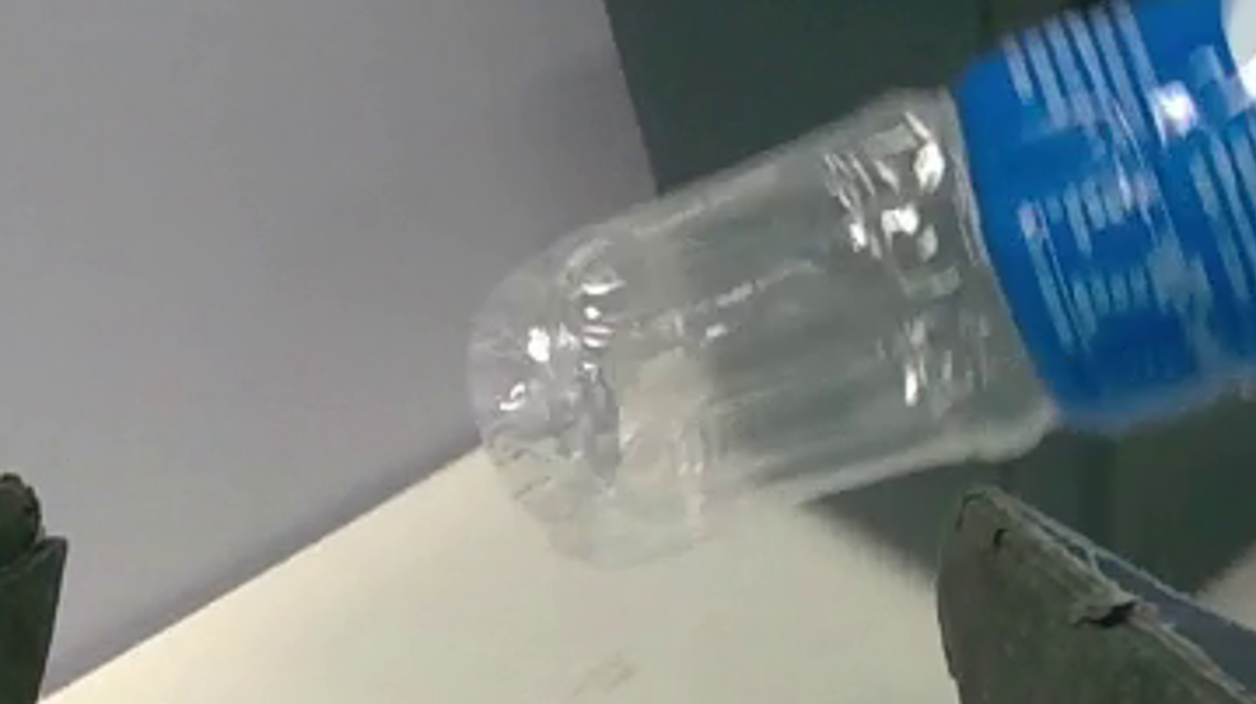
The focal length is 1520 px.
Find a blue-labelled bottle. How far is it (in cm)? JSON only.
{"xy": [1250, 162], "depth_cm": 21.5}
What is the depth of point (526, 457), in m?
0.269
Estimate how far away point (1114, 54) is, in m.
0.231
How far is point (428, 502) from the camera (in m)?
0.853
